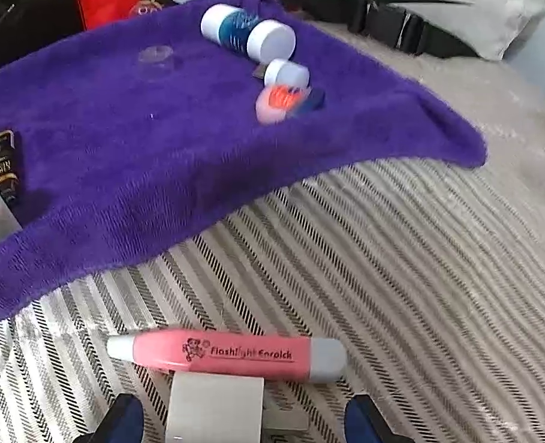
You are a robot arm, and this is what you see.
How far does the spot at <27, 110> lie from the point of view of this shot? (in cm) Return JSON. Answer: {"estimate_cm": 22.8}
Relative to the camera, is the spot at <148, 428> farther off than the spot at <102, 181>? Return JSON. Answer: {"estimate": false}
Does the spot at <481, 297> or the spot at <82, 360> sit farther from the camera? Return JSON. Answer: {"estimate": "spot at <481, 297>"}
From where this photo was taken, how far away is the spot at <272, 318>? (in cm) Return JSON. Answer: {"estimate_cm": 14.3}
